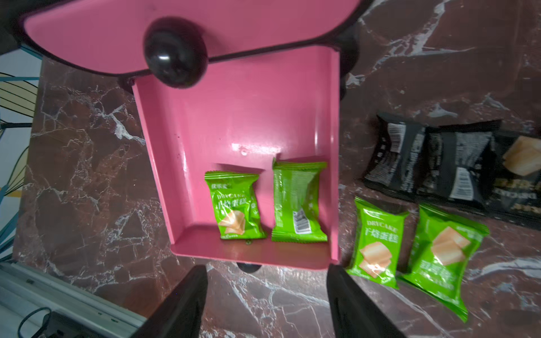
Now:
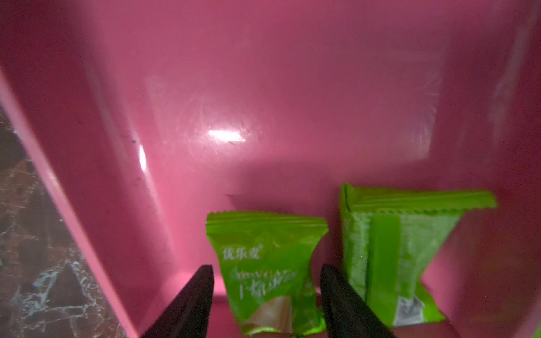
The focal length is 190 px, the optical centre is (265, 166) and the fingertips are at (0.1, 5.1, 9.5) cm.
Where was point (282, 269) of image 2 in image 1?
[237, 194]
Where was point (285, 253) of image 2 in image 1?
[238, 187]
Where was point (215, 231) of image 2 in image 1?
[209, 178]
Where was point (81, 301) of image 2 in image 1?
[140, 234]
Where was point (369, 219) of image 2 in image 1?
[280, 173]
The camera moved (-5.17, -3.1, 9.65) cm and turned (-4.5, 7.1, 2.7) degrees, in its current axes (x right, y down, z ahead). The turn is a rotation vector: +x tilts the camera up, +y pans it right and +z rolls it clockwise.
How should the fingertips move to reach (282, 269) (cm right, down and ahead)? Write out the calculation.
In image 1: (237, 194)
Lens distortion: small
Corrected for the turn = (237, 194) rotated by (4.5, -7.1, -2.7) degrees = (214, 181)
Parallax in y = 181 - 269 = -88 px
Pixels from centre = 181 - 166 = 15 px
Depth = (focal length * move down - pixels from centre * move ahead) / parallax = (190 * (-3.1) - 15 * 9.65) / (-88) = (-589 - 144.75) / (-88) = -733.75 / (-88) = 8.3 cm
Right of the camera ≈ 0.7 cm
Down from the camera ≈ 4.2 cm
Offset = (right, down, depth) - fingertips = (0.7, 4.2, 8.3) - (0.1, 5.1, 9.5) = (0.6, -0.9, -1.2) cm
Between the fingers? maybe
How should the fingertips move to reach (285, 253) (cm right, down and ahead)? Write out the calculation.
In image 1: (238, 187)
Lens distortion: small
Corrected for the turn = (238, 187) rotated by (4.5, -7.1, -2.7) degrees = (214, 174)
Parallax in y = 174 - 253 = -79 px
Pixels from centre = 174 - 166 = 8 px
Depth = (focal length * move down - pixels from centre * move ahead) / parallax = (190 * (-3.1) - 8 * 9.65) / (-79) = (-589 - 77.2) / (-79) = -666.2 / (-79) = 8.4 cm
Right of the camera ≈ 0.9 cm
Down from the camera ≈ 3.6 cm
Offset = (right, down, depth) - fingertips = (0.9, 3.6, 8.4) - (0.1, 5.1, 9.5) = (0.8, -1.5, -1.1) cm
Between the fingers? maybe
